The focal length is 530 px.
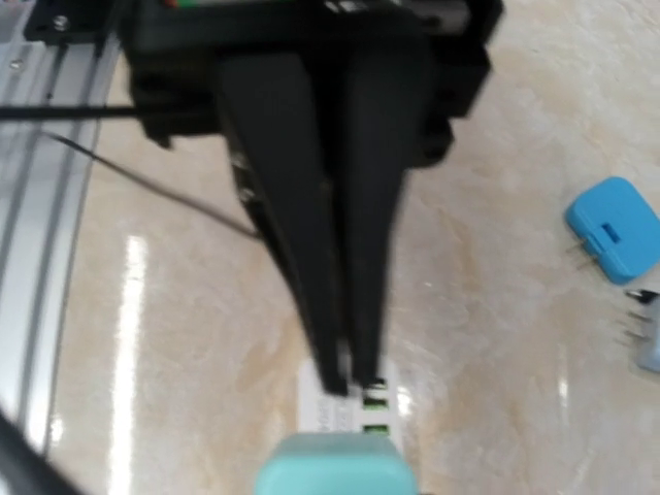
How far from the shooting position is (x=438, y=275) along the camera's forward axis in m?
0.30

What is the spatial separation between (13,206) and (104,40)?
0.15 metres

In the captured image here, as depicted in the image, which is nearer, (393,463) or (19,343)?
(393,463)

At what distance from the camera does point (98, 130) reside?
33.4cm

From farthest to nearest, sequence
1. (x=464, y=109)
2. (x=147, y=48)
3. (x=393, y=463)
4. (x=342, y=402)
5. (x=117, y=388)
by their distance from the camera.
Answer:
(x=117, y=388), (x=342, y=402), (x=464, y=109), (x=147, y=48), (x=393, y=463)

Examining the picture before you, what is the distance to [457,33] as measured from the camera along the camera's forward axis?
0.446ft

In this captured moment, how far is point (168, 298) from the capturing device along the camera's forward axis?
28.8 centimetres

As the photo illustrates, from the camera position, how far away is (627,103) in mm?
380

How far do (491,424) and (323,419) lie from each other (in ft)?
0.32

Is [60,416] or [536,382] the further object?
[536,382]

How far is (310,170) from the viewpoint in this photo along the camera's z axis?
0.362 ft

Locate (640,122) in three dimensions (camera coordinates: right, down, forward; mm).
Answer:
(250, -99, 373)

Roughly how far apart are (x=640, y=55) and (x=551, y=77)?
11.1 cm

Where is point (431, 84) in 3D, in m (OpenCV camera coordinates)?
(0.024, -0.037, 0.116)

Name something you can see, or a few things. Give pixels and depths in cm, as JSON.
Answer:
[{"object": "blue plug", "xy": [612, 229], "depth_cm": 31.0}]

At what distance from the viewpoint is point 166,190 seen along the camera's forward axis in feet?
1.04

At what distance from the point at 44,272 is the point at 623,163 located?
397 mm

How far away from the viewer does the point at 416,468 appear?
0.847 feet
